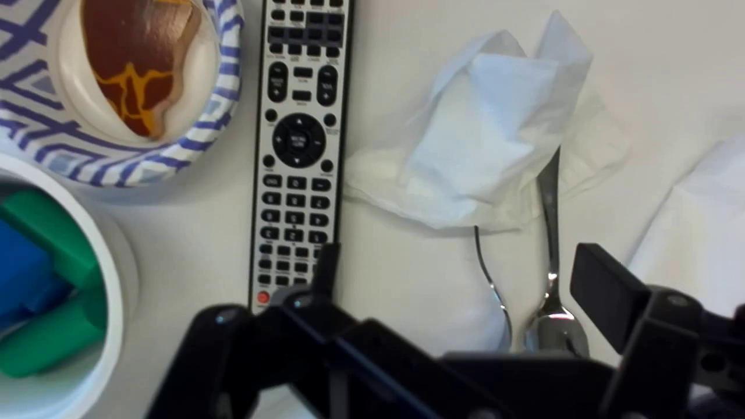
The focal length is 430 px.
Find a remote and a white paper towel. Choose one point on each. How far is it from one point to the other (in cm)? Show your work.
Remote: at (306, 36), depth: about 23.4 cm
White paper towel: at (449, 172), depth: about 22.7 cm
Offset in the image plane: about 10.8 cm
Depth offset = 23.4 - 22.7 = 0.7 cm
Straight-line distance = sqrt(offset in the image plane^2 + depth offset^2) = sqrt(10.8^2 + 0.7^2) = 10.8 cm
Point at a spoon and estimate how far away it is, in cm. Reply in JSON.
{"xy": [554, 332], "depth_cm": 24.3}
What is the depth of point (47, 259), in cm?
22.5
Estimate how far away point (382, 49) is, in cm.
25.1
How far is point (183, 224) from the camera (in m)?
0.268
